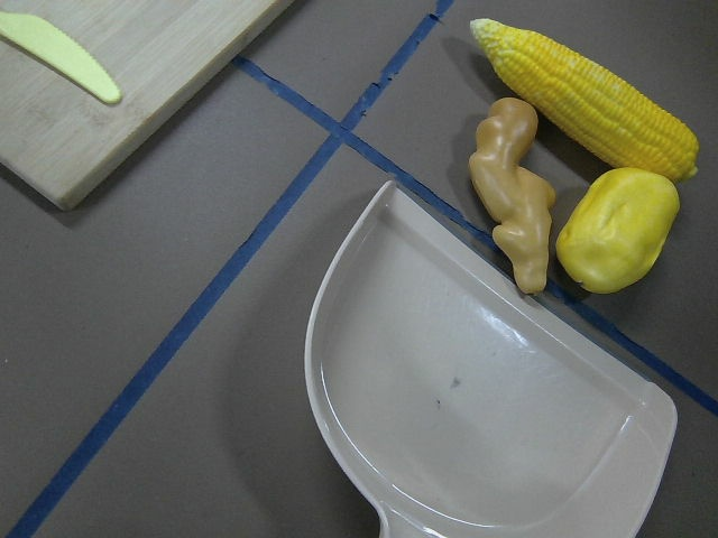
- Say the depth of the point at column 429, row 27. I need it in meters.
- Somewhere near 0.386 meters.
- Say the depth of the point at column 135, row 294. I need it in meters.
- Somewhere near 0.293 meters.
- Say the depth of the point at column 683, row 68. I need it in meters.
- Somewhere near 0.436 meters.
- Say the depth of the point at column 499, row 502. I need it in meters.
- Somewhere near 0.310 meters.
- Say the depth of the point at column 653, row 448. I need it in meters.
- Somewhere near 0.340 meters.
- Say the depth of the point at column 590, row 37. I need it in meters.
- Somewhere near 0.420 meters.
